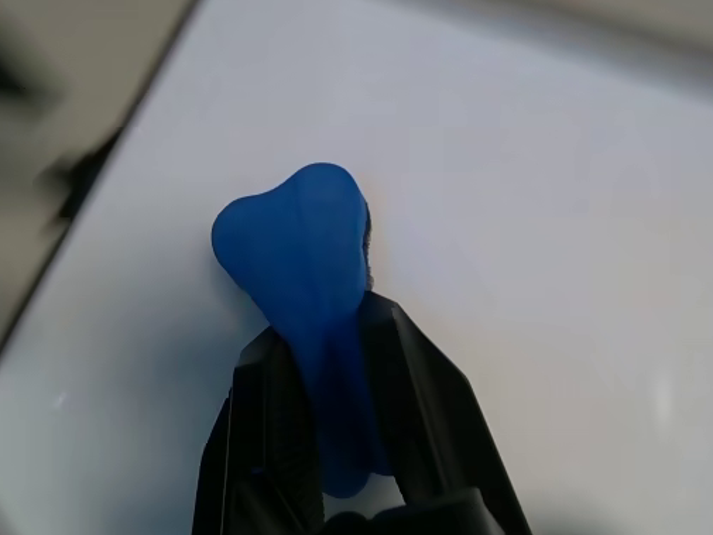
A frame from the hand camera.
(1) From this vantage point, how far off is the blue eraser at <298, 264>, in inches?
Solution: The blue eraser at <298, 264> sits about 4.9 in away.
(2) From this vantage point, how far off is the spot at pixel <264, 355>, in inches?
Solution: The spot at pixel <264, 355> sits about 4.3 in away.
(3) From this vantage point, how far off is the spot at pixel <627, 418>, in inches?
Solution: The spot at pixel <627, 418> sits about 5.7 in away.
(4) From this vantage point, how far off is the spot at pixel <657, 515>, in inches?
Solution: The spot at pixel <657, 515> sits about 5.5 in away.
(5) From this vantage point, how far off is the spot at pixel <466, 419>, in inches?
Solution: The spot at pixel <466, 419> sits about 3.5 in away.
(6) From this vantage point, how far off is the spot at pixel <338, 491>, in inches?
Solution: The spot at pixel <338, 491> sits about 4.9 in away.
